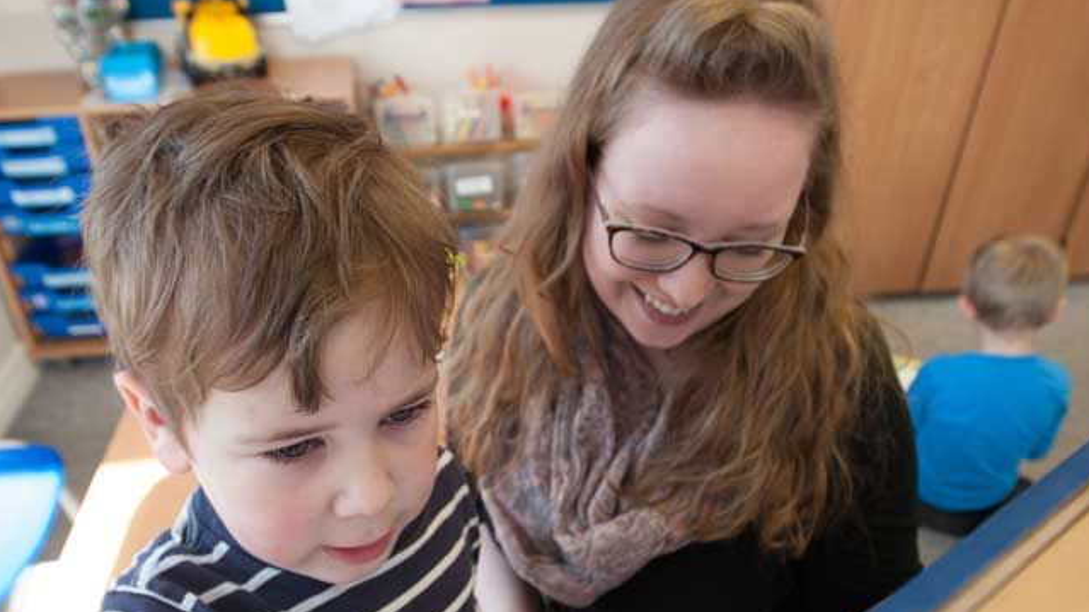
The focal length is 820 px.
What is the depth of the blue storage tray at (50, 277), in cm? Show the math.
Endpoints: (11, 275), (90, 280)
Real span ≈ 24.4 cm
Span in pixels = √((90 - 11)² + (280 - 275)²) = 79 px
Depth = focal length × real span / span in pixels = 820 × 24.4 / 79 = 253.3 cm
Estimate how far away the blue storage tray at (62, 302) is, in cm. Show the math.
Endpoints: (21, 301), (93, 302)
Real span ≈ 22.4 cm
Span in pixels = √((93 - 21)² + (302 - 301)²) = 72 px
Depth = focal length × real span / span in pixels = 820 × 22.4 / 72 = 255.1 cm
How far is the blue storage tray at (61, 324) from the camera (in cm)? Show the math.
Endpoints: (30, 326), (103, 326)
Real span ≈ 23.3 cm
Span in pixels = 103 - 30 = 73 px
Depth = focal length × real span / span in pixels = 820 × 23.3 / 73 = 261.7 cm
